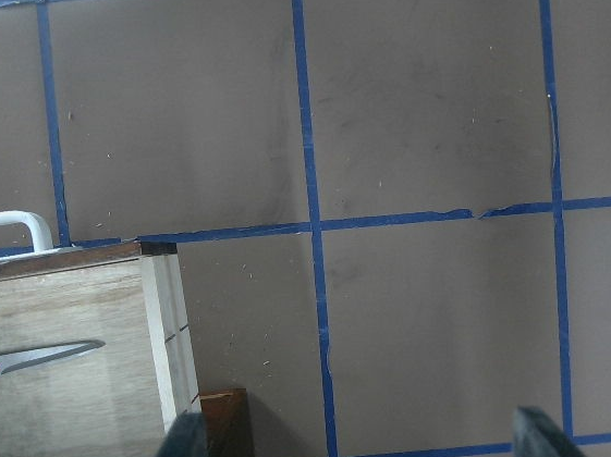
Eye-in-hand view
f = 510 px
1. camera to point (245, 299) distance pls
19.6 inches
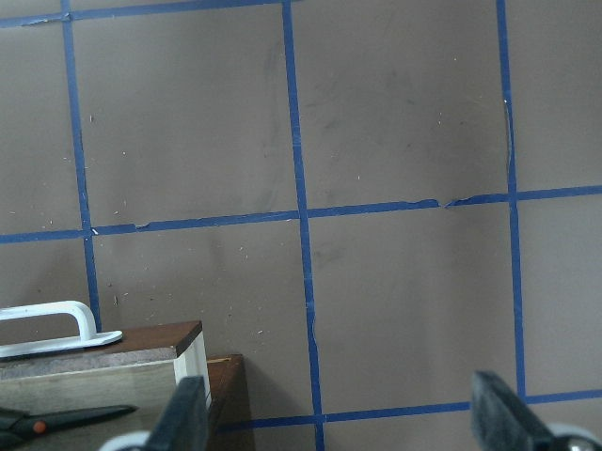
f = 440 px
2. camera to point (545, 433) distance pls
4.3 inches
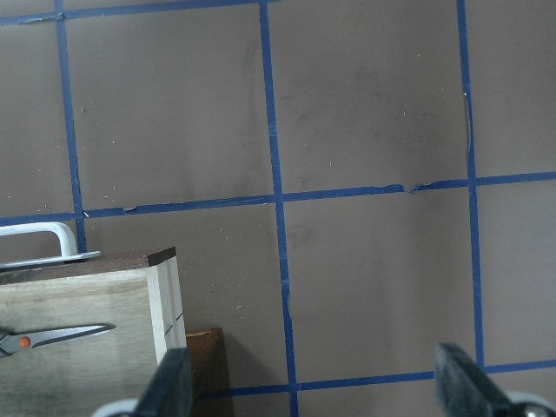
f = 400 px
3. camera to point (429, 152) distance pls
19.4 inches
